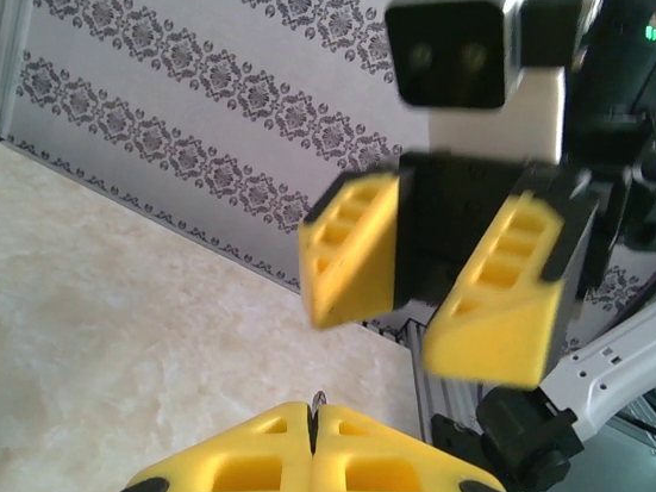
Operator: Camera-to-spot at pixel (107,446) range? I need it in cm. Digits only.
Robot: 35.2
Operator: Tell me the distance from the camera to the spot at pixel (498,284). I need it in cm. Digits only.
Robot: 13.8
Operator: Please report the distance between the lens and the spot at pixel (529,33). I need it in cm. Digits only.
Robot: 15.3
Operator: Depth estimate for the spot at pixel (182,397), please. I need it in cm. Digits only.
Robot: 42.7
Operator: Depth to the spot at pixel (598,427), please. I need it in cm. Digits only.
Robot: 41.8
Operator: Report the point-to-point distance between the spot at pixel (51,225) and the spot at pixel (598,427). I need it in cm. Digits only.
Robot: 60.6
